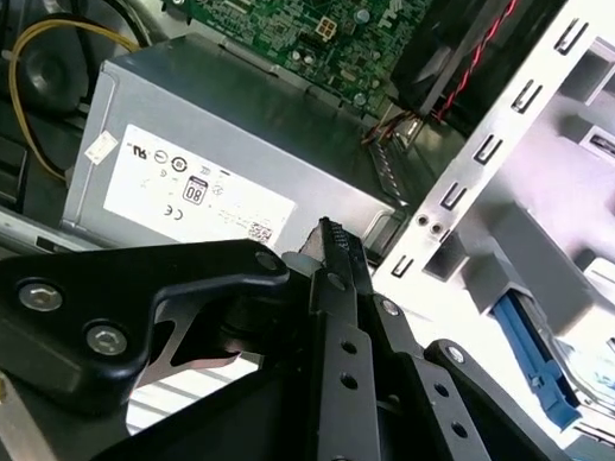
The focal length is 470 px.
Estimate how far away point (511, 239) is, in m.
0.350
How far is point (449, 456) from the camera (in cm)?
7.5
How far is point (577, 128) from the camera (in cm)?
32.0
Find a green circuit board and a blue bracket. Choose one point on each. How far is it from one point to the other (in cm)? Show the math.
Green circuit board: at (341, 43), depth: about 29.9 cm
Blue bracket: at (544, 373), depth: about 29.4 cm
Difference across the image: about 24.6 cm
Depth difference = 29.9 - 29.4 = 0.5 cm
Straight-line distance = sqrt(difference across the image^2 + depth difference^2) = sqrt(24.6^2 + 0.5^2) = 24.6 cm
